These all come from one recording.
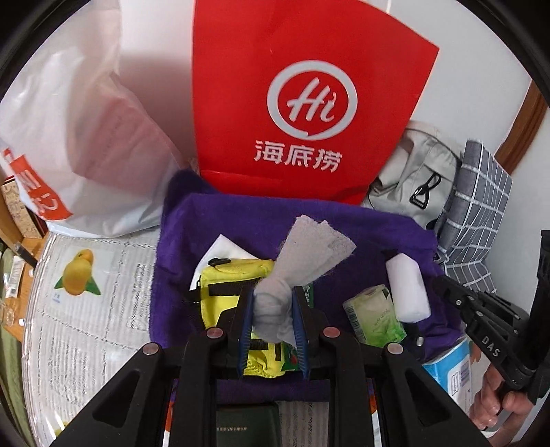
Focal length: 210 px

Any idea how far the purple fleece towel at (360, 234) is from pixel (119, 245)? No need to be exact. 0.32 metres
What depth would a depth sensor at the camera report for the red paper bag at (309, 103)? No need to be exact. 0.16 metres
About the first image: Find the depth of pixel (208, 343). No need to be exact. 0.07 metres
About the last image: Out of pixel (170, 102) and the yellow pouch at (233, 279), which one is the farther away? pixel (170, 102)
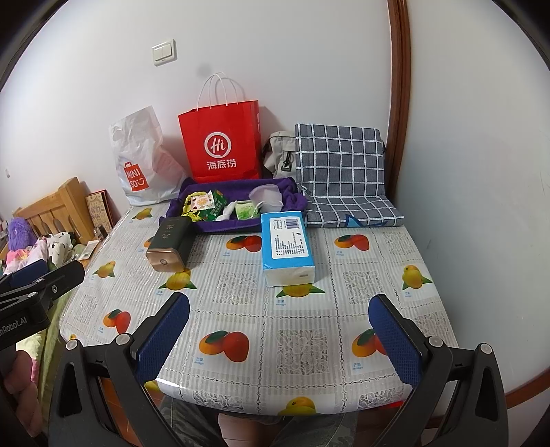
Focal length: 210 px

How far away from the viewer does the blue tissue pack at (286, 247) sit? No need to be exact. 0.38 metres
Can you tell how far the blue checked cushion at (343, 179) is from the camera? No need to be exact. 0.58 metres
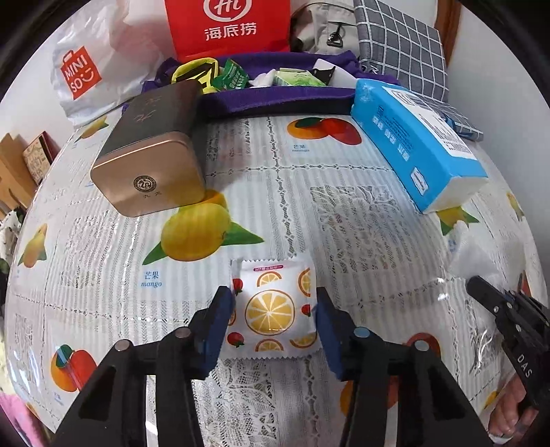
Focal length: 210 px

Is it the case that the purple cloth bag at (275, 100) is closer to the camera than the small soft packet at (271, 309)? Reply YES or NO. NO
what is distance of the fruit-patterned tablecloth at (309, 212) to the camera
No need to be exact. 0.15 metres
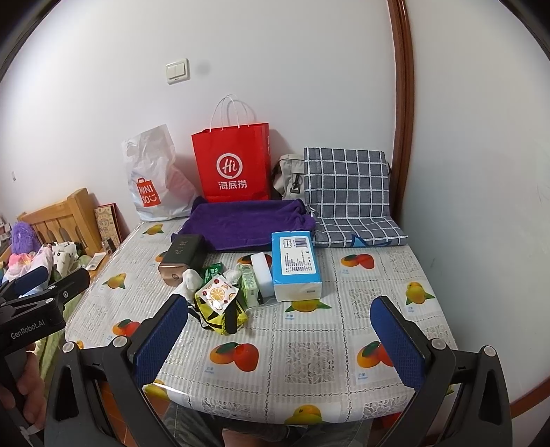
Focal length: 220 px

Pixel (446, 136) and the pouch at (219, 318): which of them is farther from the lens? pixel (446, 136)
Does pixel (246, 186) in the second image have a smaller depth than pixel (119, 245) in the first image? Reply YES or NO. NO
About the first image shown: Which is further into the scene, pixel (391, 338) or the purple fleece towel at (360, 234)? the purple fleece towel at (360, 234)
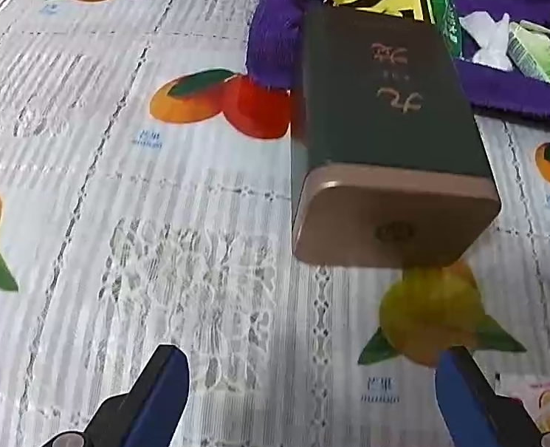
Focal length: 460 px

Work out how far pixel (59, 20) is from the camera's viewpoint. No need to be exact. 0.29 metres
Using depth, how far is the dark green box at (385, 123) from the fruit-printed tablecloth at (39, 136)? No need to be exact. 0.19 metres
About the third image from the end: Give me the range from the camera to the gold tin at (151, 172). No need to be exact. 0.12 metres
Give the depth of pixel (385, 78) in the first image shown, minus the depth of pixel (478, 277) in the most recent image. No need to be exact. -0.08 metres
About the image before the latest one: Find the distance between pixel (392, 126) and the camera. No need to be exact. 0.67 metres
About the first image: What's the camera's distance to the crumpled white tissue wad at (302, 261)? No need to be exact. 0.13 metres
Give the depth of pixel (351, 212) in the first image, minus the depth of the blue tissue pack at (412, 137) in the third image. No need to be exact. 0.13 metres
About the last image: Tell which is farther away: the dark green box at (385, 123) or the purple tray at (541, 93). the purple tray
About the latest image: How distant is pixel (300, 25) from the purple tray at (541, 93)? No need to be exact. 0.16 metres
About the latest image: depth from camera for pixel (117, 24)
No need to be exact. 0.29 metres
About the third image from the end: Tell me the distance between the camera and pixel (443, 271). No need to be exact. 0.13 metres
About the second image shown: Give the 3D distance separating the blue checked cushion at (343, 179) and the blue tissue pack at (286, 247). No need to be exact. 0.32 metres
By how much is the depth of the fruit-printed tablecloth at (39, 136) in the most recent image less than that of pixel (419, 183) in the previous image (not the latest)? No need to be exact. 0.39 metres
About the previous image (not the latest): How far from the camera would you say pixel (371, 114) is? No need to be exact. 0.65 metres
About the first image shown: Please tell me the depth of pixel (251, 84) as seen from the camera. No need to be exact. 0.15 metres
